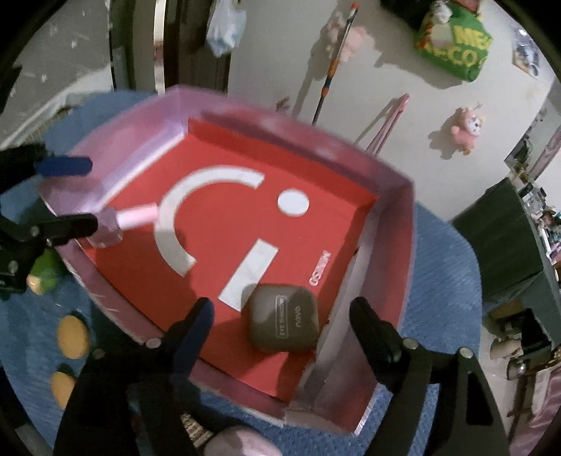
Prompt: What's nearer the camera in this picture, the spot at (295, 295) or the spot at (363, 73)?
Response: Should be the spot at (295, 295).

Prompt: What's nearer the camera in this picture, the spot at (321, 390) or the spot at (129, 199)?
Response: Should be the spot at (321, 390).

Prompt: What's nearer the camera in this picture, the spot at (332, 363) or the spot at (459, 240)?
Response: Should be the spot at (332, 363).

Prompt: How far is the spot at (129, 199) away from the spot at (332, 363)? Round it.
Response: Looks like 0.25m.

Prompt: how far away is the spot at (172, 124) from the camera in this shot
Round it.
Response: Maybe 0.25m.

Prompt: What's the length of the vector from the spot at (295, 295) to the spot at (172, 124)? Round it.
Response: They're about 0.28m apart.

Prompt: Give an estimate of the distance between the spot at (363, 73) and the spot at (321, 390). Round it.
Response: 1.25m

